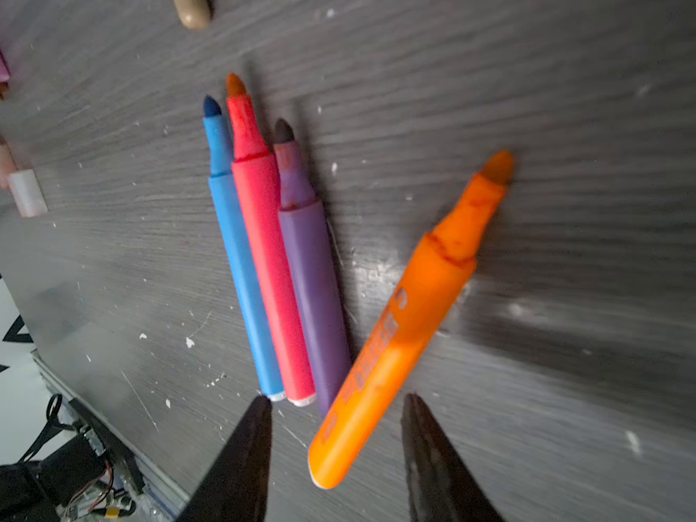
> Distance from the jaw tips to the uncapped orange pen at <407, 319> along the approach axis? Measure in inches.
About 0.3 in.
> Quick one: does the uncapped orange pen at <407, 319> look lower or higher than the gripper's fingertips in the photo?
The uncapped orange pen at <407, 319> is higher in the photo.
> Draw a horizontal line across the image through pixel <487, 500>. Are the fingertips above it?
Yes.
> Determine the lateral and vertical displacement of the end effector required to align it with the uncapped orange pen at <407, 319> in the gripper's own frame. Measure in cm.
The gripper should go 1.8 cm to the right and 2.3 cm up.
